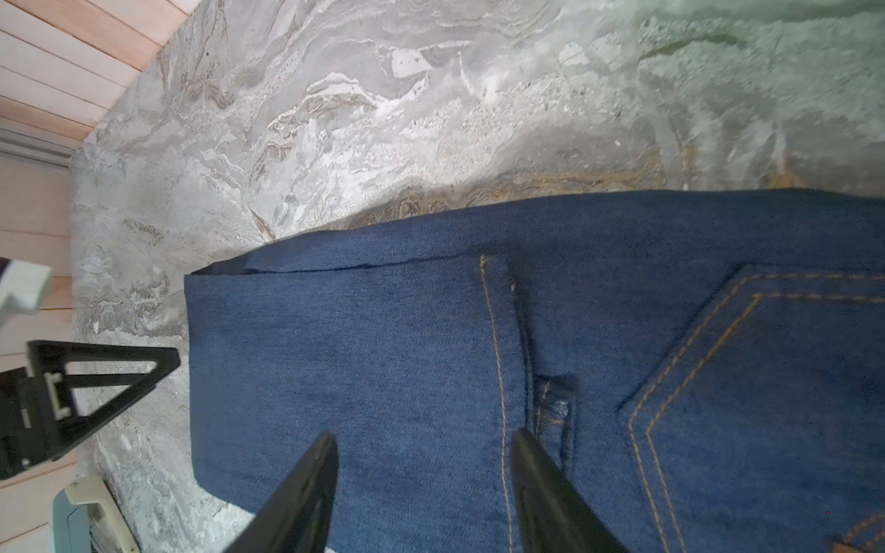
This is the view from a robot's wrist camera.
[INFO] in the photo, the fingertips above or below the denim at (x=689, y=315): below
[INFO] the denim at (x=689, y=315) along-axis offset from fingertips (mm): 47
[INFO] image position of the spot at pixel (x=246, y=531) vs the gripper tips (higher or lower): lower
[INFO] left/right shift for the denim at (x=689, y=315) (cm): 11.1 right
